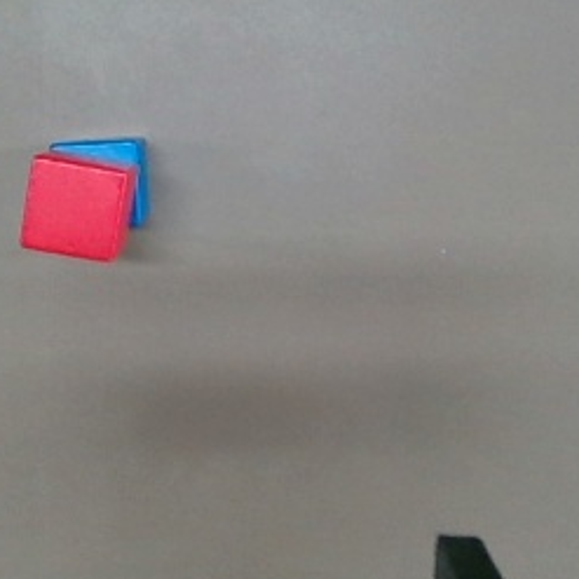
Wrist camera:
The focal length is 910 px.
What camera-frame translation would place the blue block at (127, 151) exactly where the red block at (76, 214) is (left/right, up/down, forward/back)?
[A] 2.0 cm to the left, 3.6 cm down and 5.3 cm back
[B] 2.0 cm to the left, 3.6 cm up and 5.3 cm back
[A] 2.0 cm to the left, 3.6 cm down and 5.3 cm back
Is the red block at (76, 214) too wide for the jaws at an opening of 12 cm?
[A] No
[B] Yes
[A] No
